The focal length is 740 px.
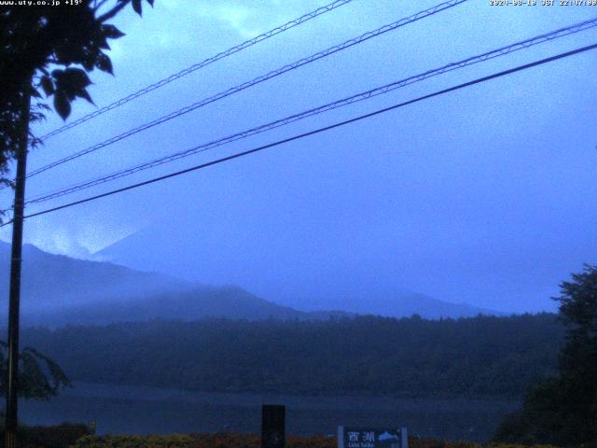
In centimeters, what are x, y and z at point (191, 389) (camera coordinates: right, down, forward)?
(-529, 821, 3688)

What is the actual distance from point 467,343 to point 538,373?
14.5ft

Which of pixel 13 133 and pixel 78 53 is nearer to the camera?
pixel 78 53

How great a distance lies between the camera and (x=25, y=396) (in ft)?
53.4

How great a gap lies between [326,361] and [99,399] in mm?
10590

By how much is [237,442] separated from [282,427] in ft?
14.2

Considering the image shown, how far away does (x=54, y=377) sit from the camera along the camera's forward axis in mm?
16156

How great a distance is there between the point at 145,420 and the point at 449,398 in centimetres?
1044

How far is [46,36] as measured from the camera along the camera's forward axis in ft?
12.6

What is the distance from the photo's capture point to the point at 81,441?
1440cm

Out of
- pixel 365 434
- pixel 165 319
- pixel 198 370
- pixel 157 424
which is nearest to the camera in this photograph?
pixel 365 434

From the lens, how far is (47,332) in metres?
49.9

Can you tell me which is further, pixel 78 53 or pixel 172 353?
pixel 172 353

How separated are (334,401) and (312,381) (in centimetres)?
488

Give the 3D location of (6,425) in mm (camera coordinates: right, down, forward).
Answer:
(-5193, 3569, 13211)

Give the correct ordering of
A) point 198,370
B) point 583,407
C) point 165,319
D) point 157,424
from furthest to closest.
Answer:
point 165,319, point 198,370, point 157,424, point 583,407

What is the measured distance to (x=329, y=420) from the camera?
21.7 metres

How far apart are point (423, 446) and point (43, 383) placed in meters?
8.58

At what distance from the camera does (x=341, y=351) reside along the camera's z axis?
3659 cm

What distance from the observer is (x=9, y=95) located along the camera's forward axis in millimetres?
4035

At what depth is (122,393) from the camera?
114 feet

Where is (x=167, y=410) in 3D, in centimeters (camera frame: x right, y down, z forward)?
(-473, 671, 2684)

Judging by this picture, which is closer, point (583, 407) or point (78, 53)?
point (78, 53)
